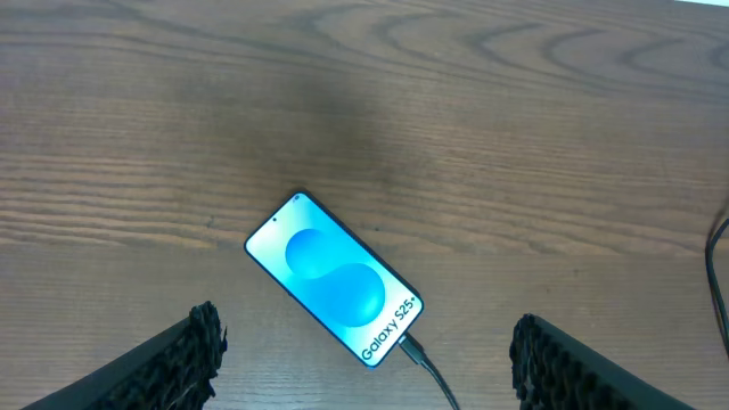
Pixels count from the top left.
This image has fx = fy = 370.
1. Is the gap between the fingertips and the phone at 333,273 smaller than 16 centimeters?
No
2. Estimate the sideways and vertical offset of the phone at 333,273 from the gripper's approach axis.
Left 3.0 centimeters, down 12.6 centimeters
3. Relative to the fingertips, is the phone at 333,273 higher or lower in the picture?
Higher
